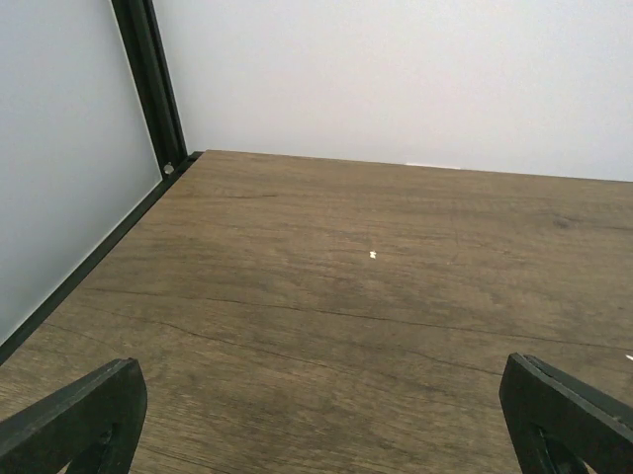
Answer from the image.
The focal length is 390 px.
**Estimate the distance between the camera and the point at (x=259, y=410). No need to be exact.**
Roughly 211 mm

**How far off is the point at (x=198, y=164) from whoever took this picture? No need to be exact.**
Roughly 448 mm

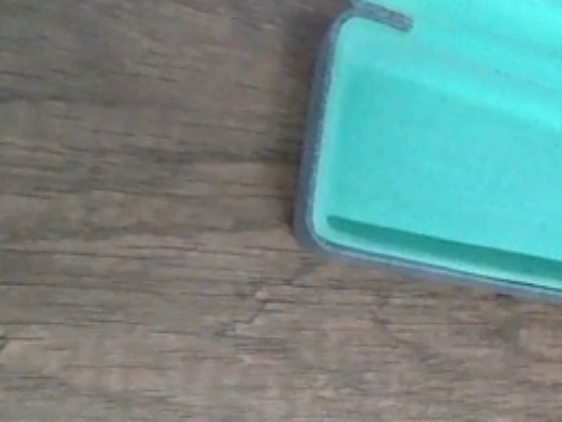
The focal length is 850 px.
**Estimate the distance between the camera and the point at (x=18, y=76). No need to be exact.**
Roughly 221 mm

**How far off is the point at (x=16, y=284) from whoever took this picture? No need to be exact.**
Roughly 211 mm

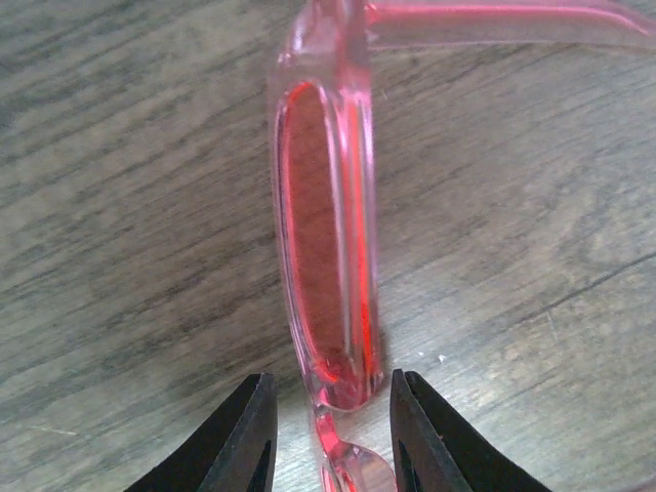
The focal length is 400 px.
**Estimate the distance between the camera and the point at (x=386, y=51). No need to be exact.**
Roughly 87 mm

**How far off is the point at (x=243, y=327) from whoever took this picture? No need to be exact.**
Roughly 95 mm

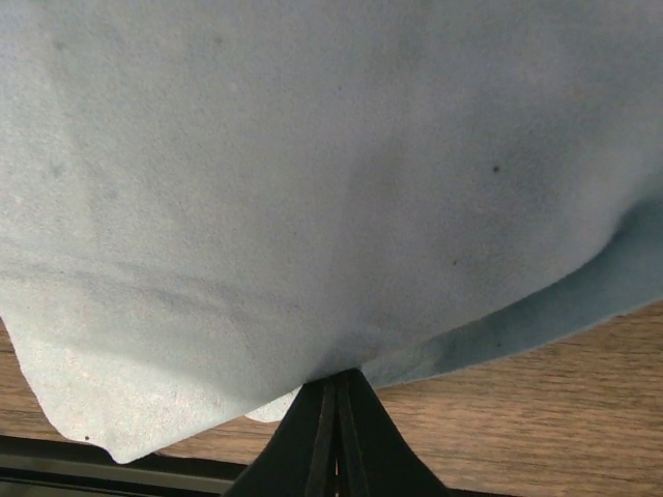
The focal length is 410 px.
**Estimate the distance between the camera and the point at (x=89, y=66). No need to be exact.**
Roughly 66 mm

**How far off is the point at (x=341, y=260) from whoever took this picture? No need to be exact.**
Roughly 75 mm

